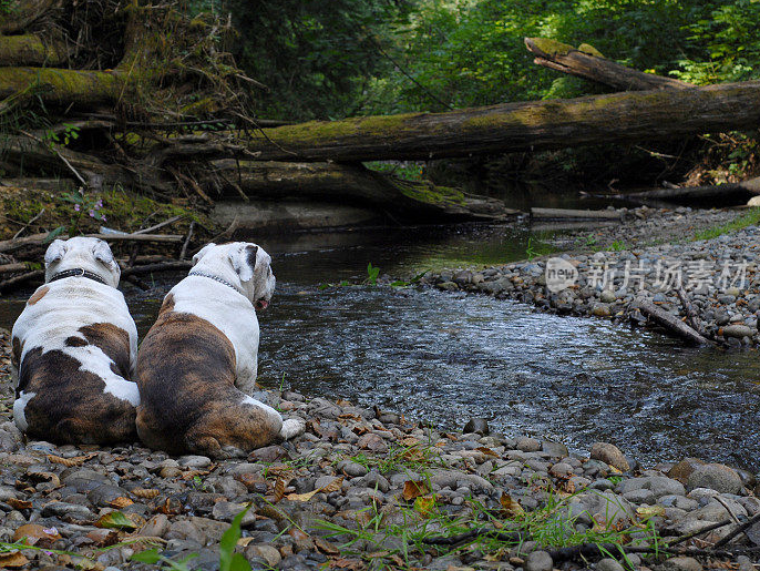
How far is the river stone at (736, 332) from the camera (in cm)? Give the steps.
Endpoints: (720, 329), (756, 333)
True size: about 31.9 cm
Apparent size = sqrt((756 - 720)^2 + (333 - 329)^2) = 36 px
Focal length: about 690 px
Distance from the camera = focal length * true size / apparent size = 690 * 31.9 / 36 = 611.4 cm
